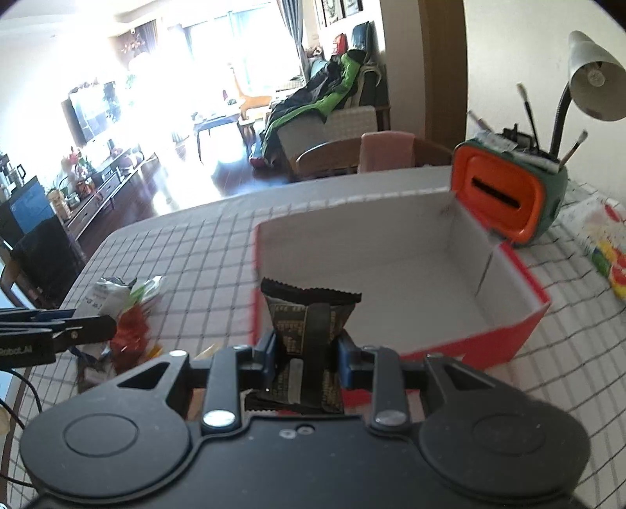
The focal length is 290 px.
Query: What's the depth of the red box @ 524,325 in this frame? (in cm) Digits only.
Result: 21.1
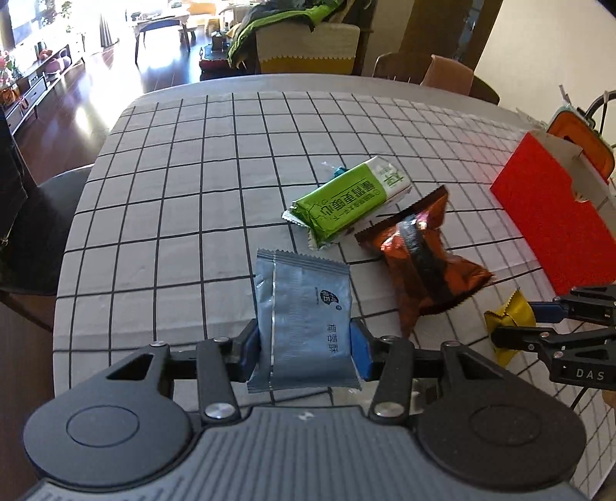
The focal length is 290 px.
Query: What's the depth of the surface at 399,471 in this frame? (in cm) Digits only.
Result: 4.0
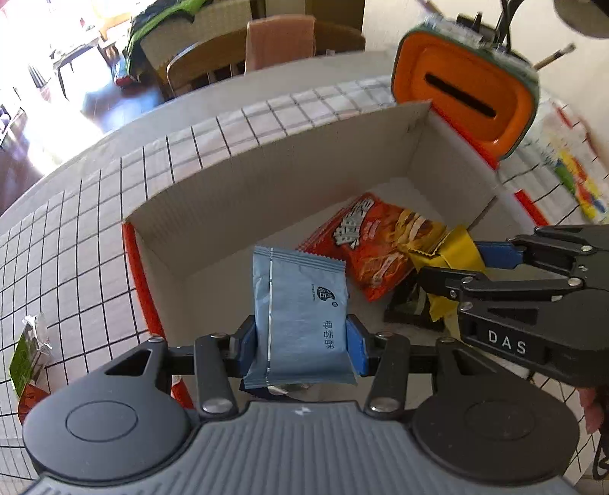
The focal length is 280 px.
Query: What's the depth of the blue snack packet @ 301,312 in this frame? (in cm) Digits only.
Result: 14.8
